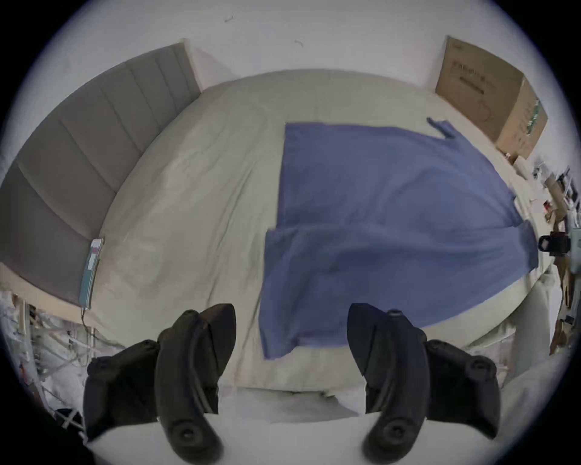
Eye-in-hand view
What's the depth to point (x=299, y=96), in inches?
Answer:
Roughly 16.7 in from the viewpoint.
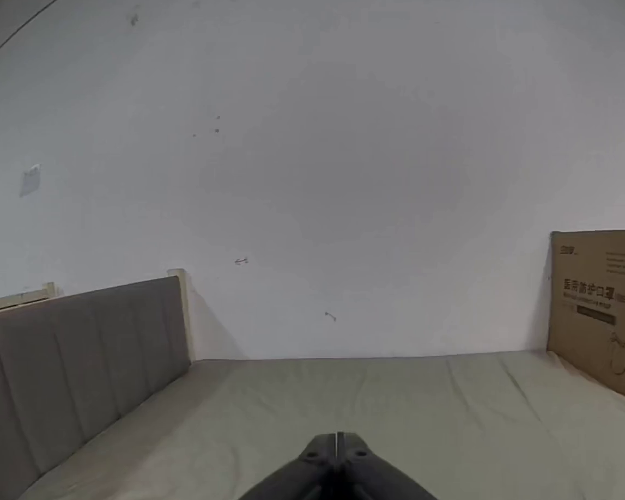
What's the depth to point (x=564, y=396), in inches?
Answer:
Roughly 23.4 in from the viewpoint.
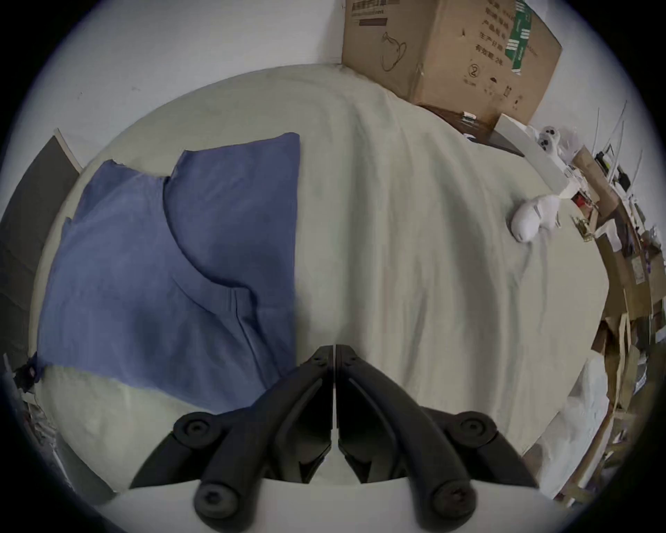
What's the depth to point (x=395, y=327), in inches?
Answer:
Roughly 4.6 in from the viewpoint.
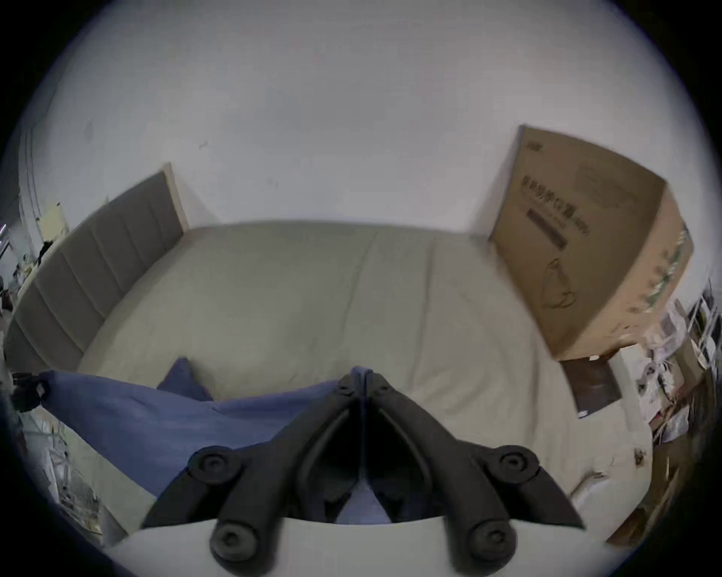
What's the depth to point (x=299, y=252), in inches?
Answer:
Roughly 25.9 in from the viewpoint.
